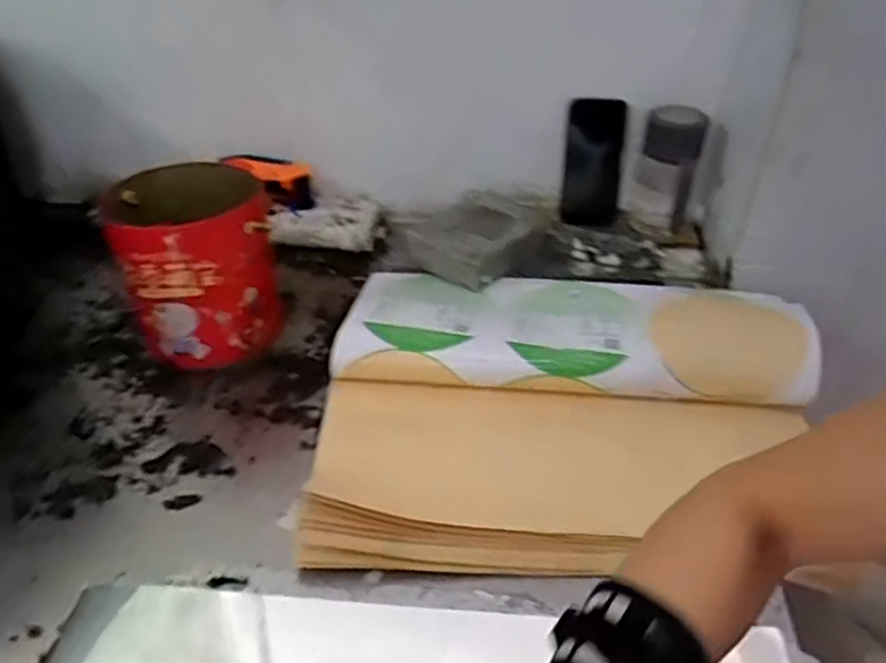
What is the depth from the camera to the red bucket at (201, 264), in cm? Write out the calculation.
Edges: (189, 162), (189, 369)
True span across the view ≈ 23.8 cm
Apparent span = 369 − 162 = 207 px
Focal length ≈ 690 px
Depth = focal length × true span ÷ apparent span = 690 × 23.8 ÷ 207 = 79.3 cm
